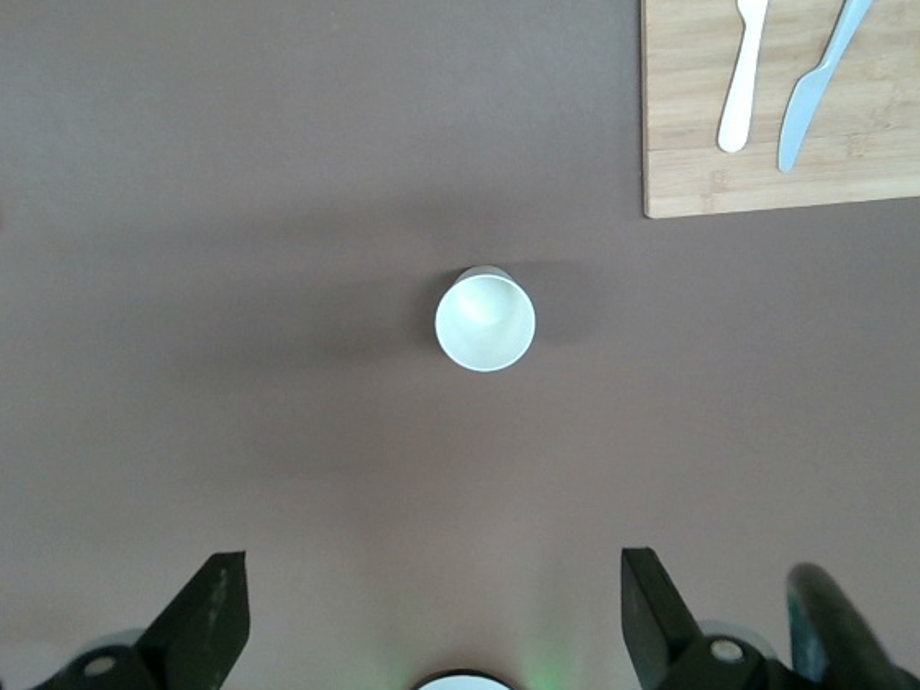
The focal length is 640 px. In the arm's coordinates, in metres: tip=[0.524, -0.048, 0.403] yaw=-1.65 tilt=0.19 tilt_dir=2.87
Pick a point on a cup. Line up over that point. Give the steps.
Cup: pixel (484, 317)
Going straight down, the gripper lands at: (472, 275)
Offset right in the image ≈ 0.008 m
Offset up in the image ≈ -0.051 m
Image right, in the arm's axes = (cos(yaw), sin(yaw)) = (cos(-1.65), sin(-1.65)) = (-0.079, -0.997)
Image up, in the arm's axes = (-sin(yaw), cos(yaw)) = (0.997, -0.079)
Move = offset right × image right + offset up × image up = 0.008 × (-0.079, -0.997) + (-0.051) × (0.997, -0.079) = (-0.051, -0.004) m
Target = tip + move = (0.524, -0.048) + (-0.051, -0.004) = (0.473, -0.052) m
Length of the move = √((-0.051)² + (-0.004)²) = 0.051 m
Lined up before moving (within 0.02 m)? 0.051 ≥ 0.02, so no
